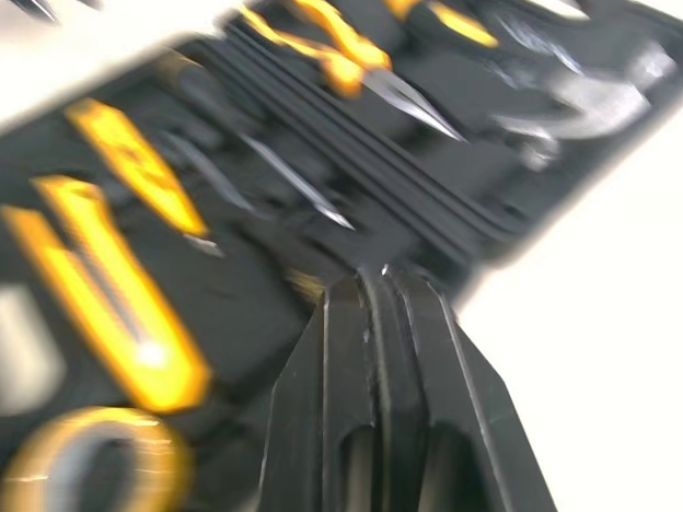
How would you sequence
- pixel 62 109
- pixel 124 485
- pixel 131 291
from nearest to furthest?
pixel 124 485, pixel 131 291, pixel 62 109

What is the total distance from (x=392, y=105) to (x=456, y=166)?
0.05 m

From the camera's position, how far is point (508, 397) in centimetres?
6.3

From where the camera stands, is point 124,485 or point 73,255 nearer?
point 124,485

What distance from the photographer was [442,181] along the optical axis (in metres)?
0.21

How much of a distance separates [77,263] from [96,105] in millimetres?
104

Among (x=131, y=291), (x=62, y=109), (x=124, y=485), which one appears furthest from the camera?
(x=62, y=109)

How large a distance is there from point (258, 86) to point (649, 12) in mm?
250

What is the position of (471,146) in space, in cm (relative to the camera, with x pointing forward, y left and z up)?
(21.7, -6.6, 5.6)

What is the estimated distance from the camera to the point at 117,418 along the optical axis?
15.8 centimetres

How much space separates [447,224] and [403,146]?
0.168 feet

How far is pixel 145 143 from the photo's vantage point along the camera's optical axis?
0.23 m

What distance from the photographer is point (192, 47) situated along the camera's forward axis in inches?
10.54

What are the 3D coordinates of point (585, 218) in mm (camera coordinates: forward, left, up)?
(216, -123, 19)

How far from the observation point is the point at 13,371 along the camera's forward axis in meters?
0.18

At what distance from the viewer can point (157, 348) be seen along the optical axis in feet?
0.56

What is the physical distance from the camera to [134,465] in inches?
5.88

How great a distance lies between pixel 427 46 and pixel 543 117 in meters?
0.09

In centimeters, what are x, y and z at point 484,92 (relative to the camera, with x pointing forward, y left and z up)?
(23.8, -7.9, 9.1)

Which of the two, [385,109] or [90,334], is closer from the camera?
[90,334]

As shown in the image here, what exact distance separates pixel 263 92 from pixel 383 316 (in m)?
0.21

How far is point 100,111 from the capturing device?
0.804 feet

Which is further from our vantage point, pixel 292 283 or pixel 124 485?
pixel 292 283
